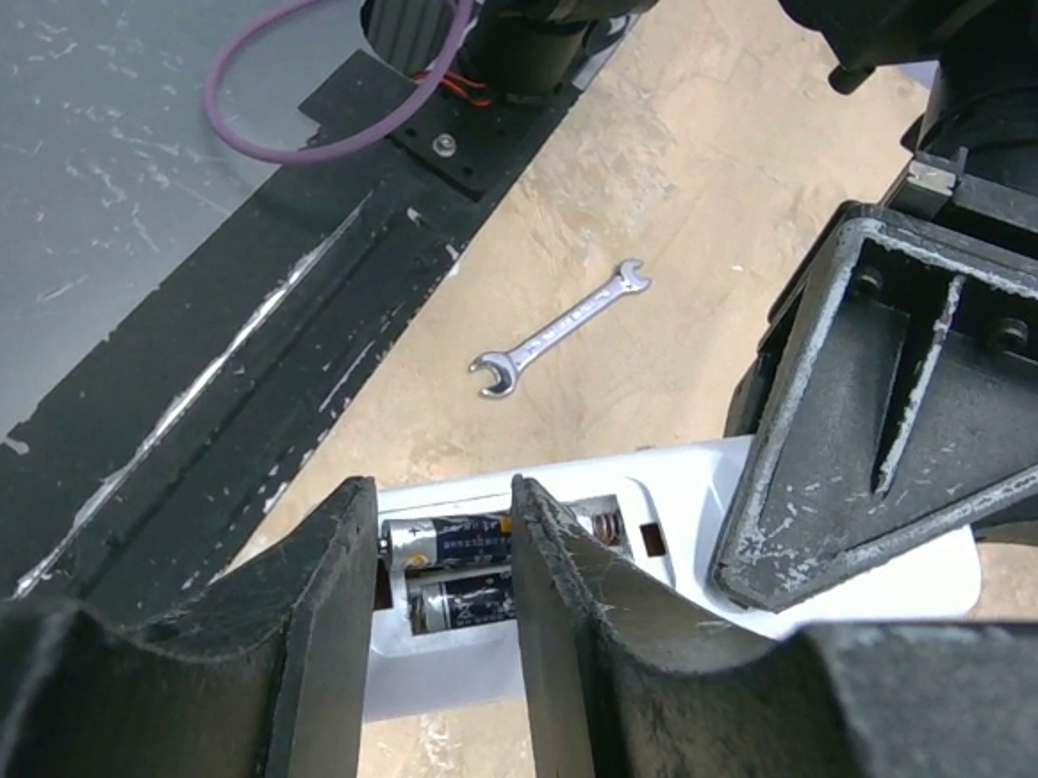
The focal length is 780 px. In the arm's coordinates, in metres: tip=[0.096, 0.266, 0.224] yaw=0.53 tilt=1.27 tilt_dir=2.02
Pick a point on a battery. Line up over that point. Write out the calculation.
Battery: at (453, 604)
Spot straight below the gripper: (437, 505)
Offset right in the picture ≈ 0.003 m
Offset up in the picture ≈ -0.019 m
Picture right, in the arm's axes = (cos(yaw), sin(yaw)) = (cos(0.53), sin(0.53)) = (0.863, 0.506)
Picture up, in the arm's axes = (-sin(yaw), cos(yaw)) = (-0.506, 0.863)
Move = offset right × picture right + offset up × picture up = 0.003 × (0.863, 0.506) + (-0.019) × (-0.506, 0.863) = (0.012, -0.015) m
Goal = tip + move = (0.096, 0.266) + (0.012, -0.015) = (0.108, 0.251) m
Distance to move = √(0.012² + (-0.015)²) = 0.019 m
Already lined up (within 0.02 m)? 0.019 < 0.02, so yes
